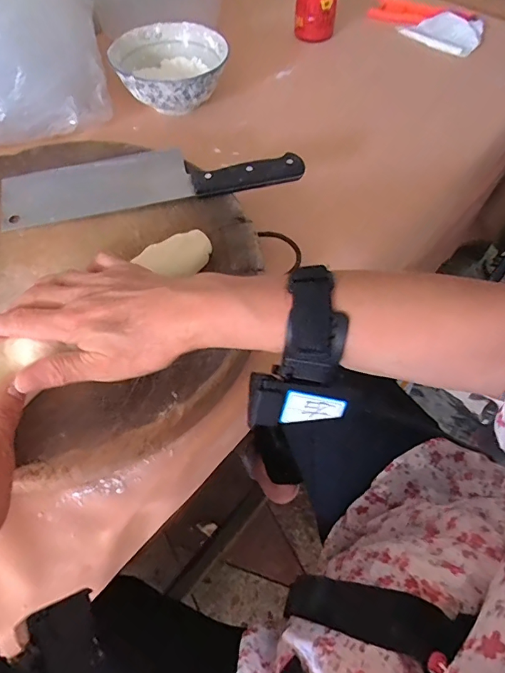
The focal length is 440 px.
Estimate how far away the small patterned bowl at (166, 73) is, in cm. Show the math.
Endpoints: (106, 55), (228, 55)
True span ≈ 15.7 cm
Span in pixels = 228 - 106 = 122 px
Distance = focal length * true span / span in pixels = 440 * 15.7 / 122 = 56.6 cm
